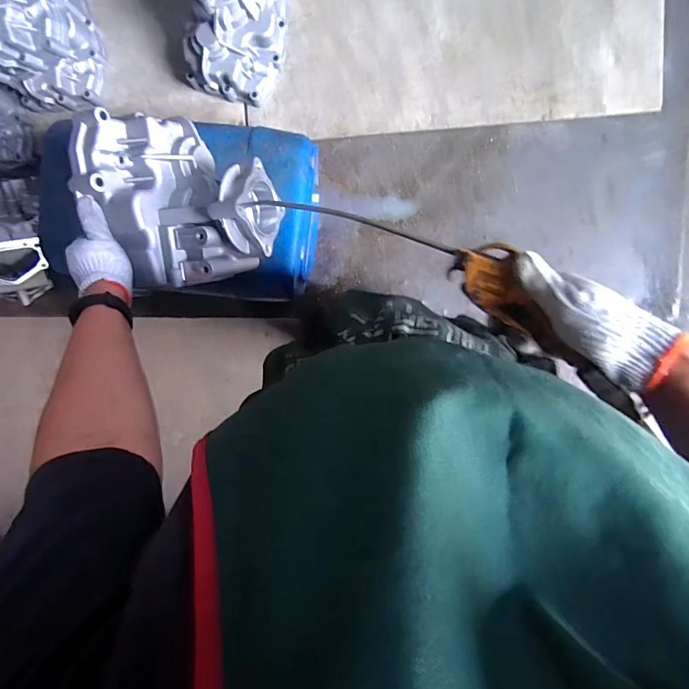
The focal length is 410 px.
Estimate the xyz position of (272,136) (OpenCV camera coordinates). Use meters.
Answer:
(-0.113, -0.325, 0.608)

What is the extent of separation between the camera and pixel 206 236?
466 millimetres

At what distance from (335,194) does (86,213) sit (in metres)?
0.497

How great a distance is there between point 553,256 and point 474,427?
28.55 inches

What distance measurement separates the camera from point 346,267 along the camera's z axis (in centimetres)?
84.9

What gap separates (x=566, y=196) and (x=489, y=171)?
0.142 metres

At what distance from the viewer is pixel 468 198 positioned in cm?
80.5

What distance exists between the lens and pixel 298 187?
0.617m

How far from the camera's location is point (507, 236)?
809mm

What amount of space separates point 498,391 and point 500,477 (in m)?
0.040

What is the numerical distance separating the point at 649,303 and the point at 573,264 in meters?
0.139

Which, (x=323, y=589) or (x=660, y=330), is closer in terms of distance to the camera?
(x=323, y=589)

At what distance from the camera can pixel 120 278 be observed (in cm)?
45.3

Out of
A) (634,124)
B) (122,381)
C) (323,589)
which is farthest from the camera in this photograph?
(634,124)

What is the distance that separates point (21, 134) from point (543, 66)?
1042 millimetres

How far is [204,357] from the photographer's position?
1374 mm

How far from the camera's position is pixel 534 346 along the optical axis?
37.7cm

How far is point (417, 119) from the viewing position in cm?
76.7

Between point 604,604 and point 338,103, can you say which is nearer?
point 604,604

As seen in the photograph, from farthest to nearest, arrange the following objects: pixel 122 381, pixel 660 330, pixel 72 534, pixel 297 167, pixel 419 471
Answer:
pixel 297 167 > pixel 122 381 > pixel 660 330 > pixel 72 534 > pixel 419 471

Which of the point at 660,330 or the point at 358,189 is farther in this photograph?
the point at 358,189

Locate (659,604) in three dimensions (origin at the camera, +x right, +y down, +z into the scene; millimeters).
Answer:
(107, 88, 163)

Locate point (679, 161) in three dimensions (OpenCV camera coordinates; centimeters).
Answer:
(55.1, -31.0, 72.6)
